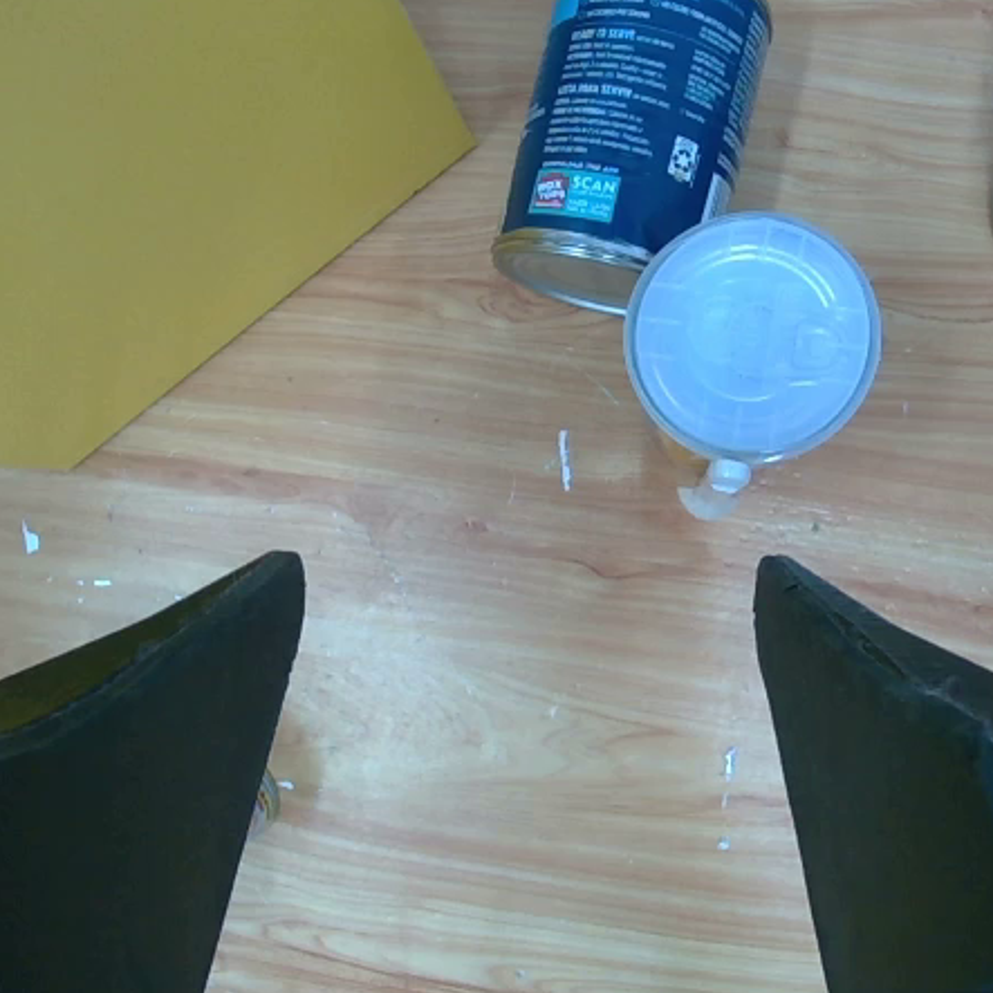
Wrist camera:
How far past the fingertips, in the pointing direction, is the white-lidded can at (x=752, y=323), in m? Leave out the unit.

0.093

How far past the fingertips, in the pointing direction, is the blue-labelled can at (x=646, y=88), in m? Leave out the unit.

0.206

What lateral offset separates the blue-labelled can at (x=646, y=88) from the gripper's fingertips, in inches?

right: 1.4

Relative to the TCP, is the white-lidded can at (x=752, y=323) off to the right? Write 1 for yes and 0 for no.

1

